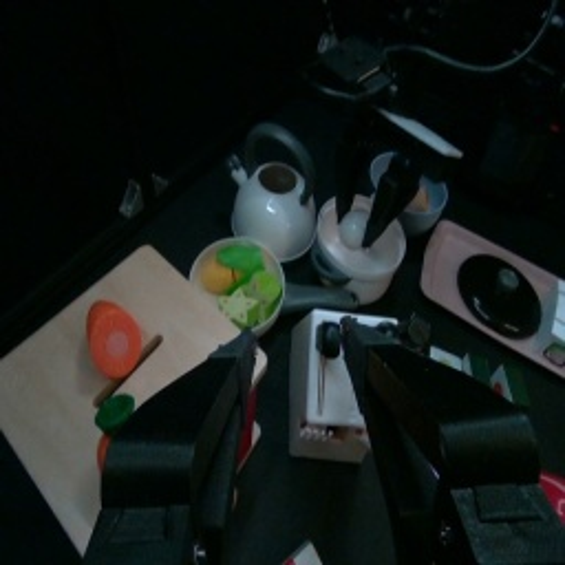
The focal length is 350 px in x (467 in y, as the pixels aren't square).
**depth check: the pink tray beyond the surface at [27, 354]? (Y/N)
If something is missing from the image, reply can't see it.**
Y

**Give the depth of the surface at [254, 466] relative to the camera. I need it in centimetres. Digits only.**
23.5

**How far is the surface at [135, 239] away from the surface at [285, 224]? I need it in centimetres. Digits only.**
14.5

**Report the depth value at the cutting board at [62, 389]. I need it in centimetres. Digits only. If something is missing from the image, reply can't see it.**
19.1

